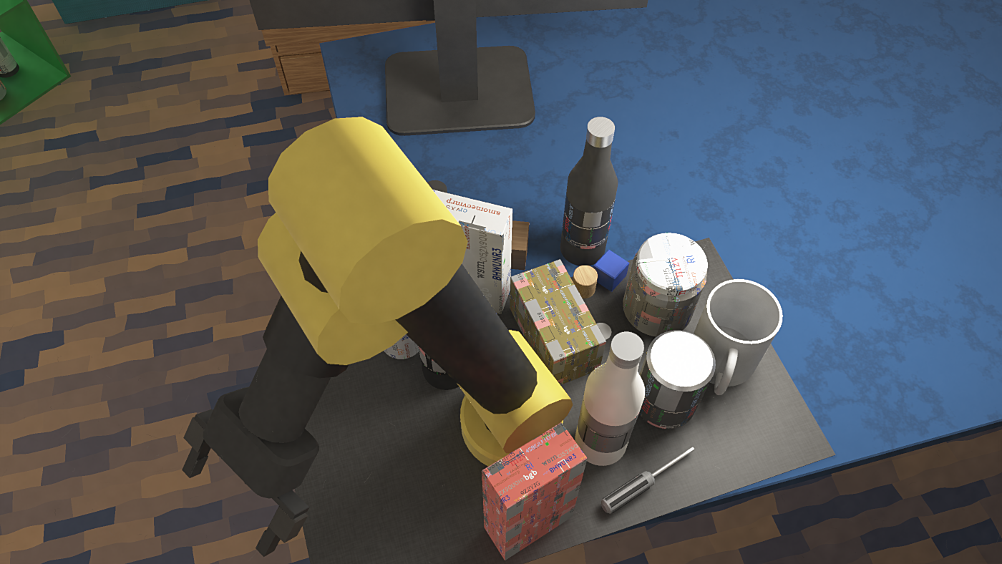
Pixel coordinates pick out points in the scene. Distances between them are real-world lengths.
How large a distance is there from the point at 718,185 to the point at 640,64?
0.256 m

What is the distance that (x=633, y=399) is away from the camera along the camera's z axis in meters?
0.813

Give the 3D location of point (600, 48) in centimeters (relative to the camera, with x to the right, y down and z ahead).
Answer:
(15.7, -37.0, 131.0)

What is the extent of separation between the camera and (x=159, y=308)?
189.9 cm

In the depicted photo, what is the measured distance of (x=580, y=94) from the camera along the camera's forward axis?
1255 mm

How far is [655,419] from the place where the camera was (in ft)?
3.094

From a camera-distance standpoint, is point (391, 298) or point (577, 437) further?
point (577, 437)

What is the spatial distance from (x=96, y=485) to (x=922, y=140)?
163.3cm

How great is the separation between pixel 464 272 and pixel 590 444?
1.188 ft

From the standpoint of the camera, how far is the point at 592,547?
1.612 m

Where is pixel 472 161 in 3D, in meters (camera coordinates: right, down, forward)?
(-0.041, -0.173, 1.182)

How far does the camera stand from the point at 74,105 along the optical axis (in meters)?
2.243

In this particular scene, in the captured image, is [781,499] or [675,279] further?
[781,499]

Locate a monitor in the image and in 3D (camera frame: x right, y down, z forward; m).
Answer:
[457, 58], at (-0.061, -0.315, 1.162)

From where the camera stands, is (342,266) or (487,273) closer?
(342,266)

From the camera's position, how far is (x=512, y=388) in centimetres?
78.5

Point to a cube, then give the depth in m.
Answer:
(610, 270), 1.042 m

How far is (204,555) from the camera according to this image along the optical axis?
160.1 cm

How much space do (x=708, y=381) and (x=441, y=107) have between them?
59.1cm
